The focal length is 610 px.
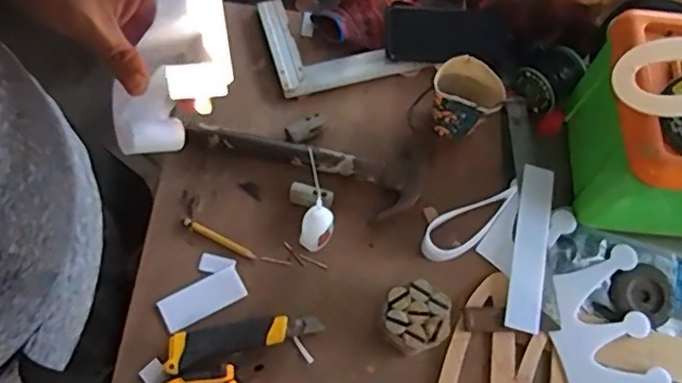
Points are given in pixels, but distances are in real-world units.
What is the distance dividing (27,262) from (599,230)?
0.629m

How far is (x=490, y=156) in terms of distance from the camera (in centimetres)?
76.7

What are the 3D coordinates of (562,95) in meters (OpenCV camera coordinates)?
(0.289, -0.125, 0.789)

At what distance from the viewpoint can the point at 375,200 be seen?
0.724 metres

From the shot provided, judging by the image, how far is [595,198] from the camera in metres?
0.758

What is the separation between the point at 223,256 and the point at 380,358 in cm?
21.1

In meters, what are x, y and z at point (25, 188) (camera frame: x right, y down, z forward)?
(-0.203, -0.002, 0.389)

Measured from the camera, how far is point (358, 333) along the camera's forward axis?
0.674 m

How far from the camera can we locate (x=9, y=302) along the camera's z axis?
41.1 centimetres

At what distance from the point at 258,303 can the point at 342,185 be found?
171 millimetres

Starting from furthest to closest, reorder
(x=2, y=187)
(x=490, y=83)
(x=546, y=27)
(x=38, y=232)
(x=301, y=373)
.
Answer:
(x=546, y=27) > (x=490, y=83) > (x=301, y=373) > (x=38, y=232) > (x=2, y=187)

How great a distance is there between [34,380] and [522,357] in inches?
19.38

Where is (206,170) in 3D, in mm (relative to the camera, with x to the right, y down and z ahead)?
(-163, -25, 730)

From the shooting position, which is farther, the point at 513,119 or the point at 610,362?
the point at 513,119

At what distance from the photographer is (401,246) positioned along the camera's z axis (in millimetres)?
712

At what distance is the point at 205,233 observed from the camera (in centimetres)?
70.5

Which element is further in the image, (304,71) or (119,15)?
(304,71)

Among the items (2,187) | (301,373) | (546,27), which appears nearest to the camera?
(2,187)

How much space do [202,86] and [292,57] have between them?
1.350 ft

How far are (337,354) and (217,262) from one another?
17.1 cm

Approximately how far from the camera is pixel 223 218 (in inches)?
28.19

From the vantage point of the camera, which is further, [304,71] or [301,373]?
[304,71]

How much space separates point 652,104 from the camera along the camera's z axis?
581 millimetres
